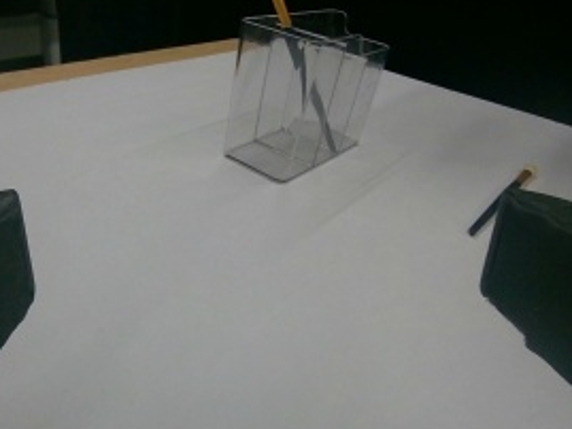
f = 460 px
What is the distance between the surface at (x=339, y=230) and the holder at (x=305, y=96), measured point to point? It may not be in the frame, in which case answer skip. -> about 9.3 cm
